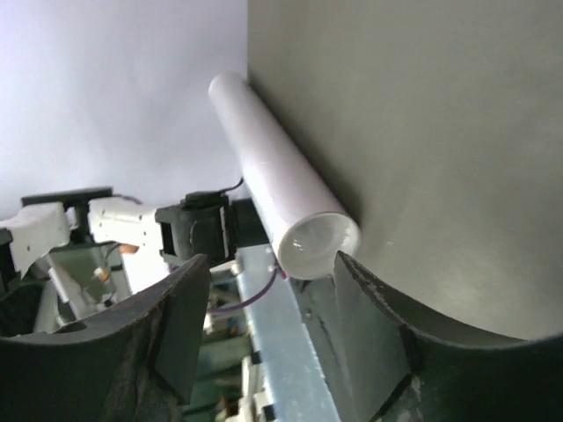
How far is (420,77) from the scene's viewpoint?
0.18 meters

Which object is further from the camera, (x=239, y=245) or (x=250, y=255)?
(x=250, y=255)

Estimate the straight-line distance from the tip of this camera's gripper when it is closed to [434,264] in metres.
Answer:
0.10

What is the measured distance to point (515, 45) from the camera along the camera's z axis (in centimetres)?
12.7

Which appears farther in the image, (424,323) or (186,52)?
(186,52)

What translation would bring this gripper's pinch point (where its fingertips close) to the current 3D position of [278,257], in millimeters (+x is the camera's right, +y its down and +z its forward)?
(2, 12, 106)

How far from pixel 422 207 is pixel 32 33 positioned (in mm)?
588

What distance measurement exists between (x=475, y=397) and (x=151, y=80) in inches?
25.27

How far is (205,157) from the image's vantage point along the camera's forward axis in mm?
720

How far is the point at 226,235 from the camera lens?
1.301 feet

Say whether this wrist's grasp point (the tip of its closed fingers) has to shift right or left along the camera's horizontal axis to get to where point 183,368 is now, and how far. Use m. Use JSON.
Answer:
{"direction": "left", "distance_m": 0.026}

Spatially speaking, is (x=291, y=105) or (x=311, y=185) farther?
(x=291, y=105)

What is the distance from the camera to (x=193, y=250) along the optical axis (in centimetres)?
38.2

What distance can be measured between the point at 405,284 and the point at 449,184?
3.02 inches

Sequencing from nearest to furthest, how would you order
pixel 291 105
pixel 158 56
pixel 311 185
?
pixel 311 185 → pixel 291 105 → pixel 158 56

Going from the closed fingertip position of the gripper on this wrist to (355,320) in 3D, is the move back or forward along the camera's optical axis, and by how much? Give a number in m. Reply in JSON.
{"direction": "back", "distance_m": 0.040}

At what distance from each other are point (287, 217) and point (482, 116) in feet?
0.46

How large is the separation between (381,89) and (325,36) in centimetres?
9.4

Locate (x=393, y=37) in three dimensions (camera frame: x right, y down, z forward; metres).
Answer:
(0.064, -0.100, 0.194)

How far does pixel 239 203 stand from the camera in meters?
0.42

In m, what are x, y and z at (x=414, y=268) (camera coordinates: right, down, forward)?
(0.080, 0.033, 0.206)

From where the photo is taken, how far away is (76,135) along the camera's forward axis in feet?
2.00

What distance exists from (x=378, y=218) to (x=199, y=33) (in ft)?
1.58

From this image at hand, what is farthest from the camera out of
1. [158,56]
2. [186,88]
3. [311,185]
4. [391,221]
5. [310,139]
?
[186,88]

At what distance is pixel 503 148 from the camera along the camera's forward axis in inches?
5.43

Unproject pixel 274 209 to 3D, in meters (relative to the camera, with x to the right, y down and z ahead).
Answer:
(-0.006, -0.003, 0.266)

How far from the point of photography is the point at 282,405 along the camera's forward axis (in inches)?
25.04
